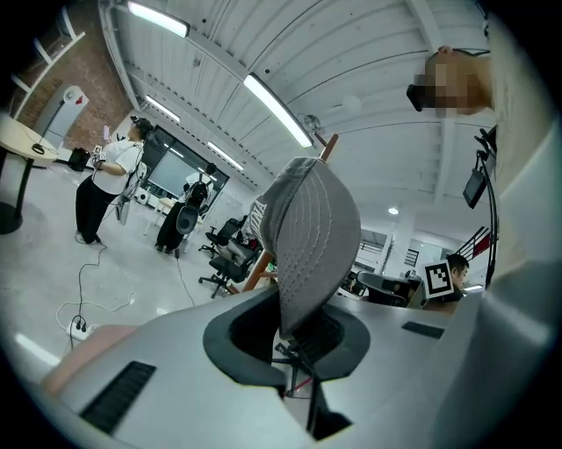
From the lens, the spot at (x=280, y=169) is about 3.390m away.
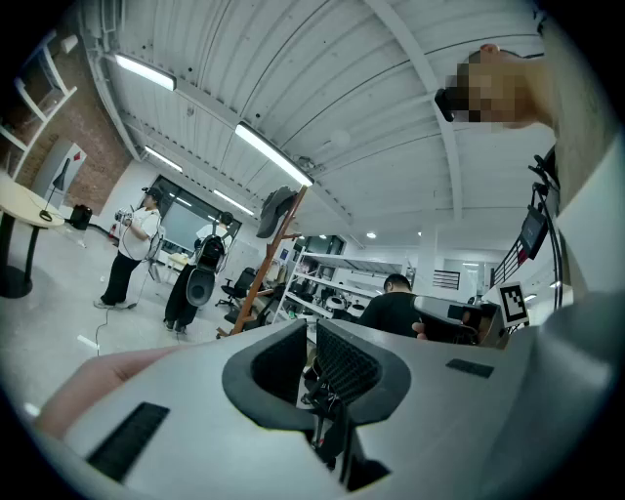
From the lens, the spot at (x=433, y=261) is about 1.650m away.
